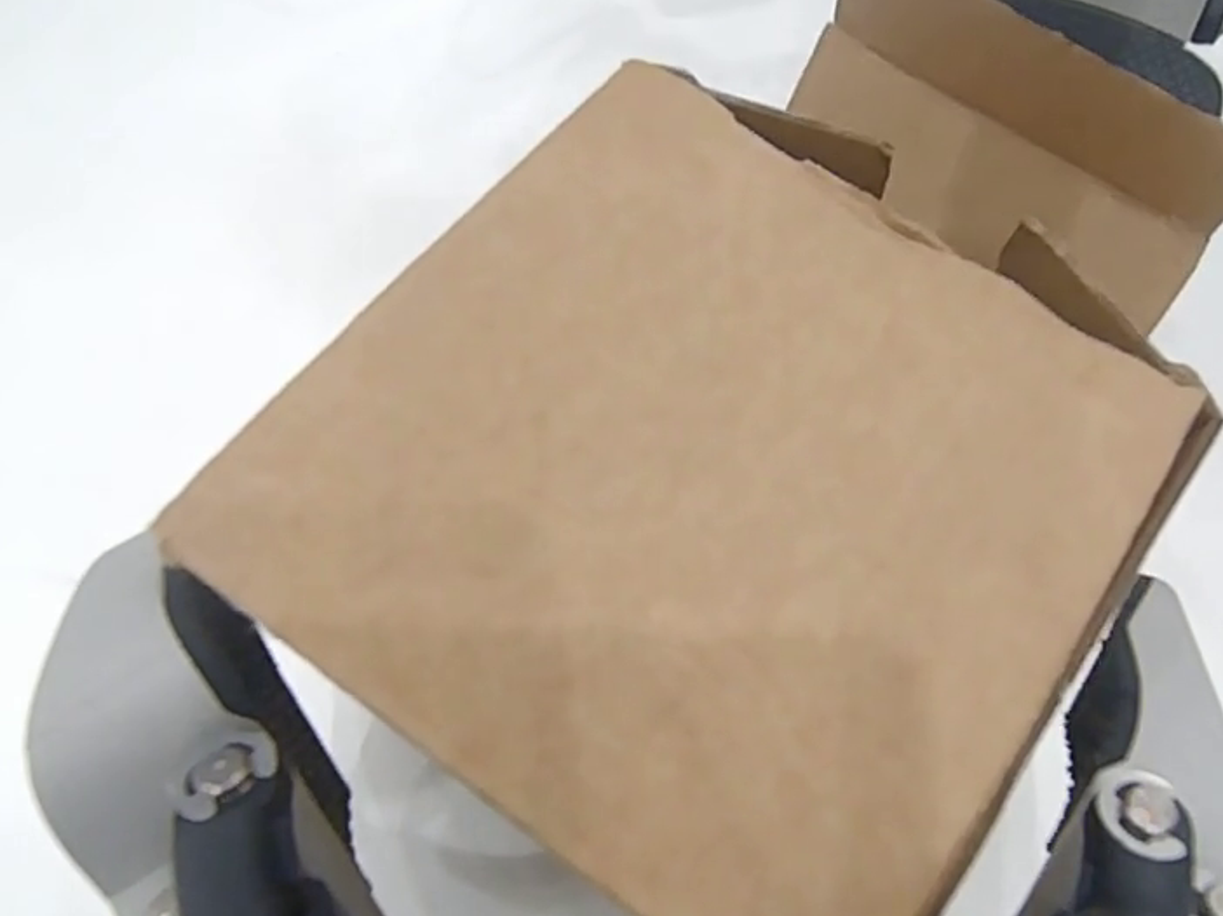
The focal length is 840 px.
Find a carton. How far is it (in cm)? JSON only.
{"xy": [701, 552], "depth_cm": 8.2}
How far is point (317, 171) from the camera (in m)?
0.196
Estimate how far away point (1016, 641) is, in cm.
8.5
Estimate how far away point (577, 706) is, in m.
0.076
